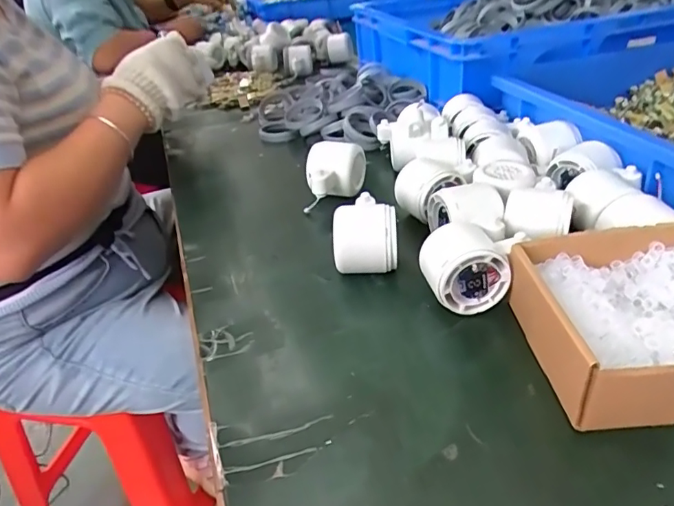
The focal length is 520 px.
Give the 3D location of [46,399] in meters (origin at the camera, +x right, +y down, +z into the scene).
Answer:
(-0.375, 0.189, 0.669)

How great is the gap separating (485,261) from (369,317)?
0.100m

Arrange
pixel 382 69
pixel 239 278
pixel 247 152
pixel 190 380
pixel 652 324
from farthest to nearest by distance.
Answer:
pixel 382 69, pixel 247 152, pixel 190 380, pixel 239 278, pixel 652 324

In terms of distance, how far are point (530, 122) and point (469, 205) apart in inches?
8.56

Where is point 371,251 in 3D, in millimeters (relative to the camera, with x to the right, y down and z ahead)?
(29, -1, 442)

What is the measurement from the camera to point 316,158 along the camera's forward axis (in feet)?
1.884

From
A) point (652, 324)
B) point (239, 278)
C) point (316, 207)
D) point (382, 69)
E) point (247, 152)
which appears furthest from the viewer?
point (382, 69)

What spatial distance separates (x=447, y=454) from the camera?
29.9cm

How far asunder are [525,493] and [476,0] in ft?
3.090

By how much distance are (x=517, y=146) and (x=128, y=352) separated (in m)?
0.517

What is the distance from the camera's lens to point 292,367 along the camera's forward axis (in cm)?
36.3

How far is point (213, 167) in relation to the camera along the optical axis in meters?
0.747

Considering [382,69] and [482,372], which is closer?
[482,372]

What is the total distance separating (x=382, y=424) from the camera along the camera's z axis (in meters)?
0.323

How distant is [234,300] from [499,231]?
0.226 m

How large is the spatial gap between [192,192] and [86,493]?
77.8 centimetres

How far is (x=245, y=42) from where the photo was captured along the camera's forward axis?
114.3 cm

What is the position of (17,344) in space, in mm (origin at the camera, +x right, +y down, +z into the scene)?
(-389, 112, 632)

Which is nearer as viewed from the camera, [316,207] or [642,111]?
[316,207]

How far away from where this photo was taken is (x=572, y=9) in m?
0.826

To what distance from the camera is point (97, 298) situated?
0.680 metres

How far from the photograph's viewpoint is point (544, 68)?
728 millimetres

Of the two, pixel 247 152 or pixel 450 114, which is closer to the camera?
pixel 450 114
